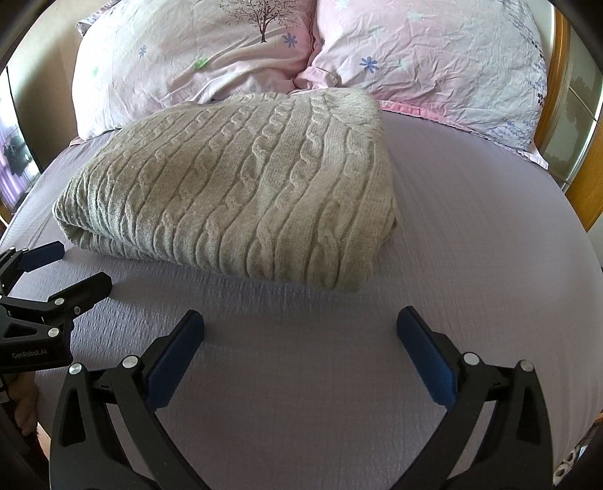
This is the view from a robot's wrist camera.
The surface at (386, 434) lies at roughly 3in from the camera.
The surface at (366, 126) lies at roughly 5in from the camera.
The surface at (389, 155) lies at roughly 8in from the camera.
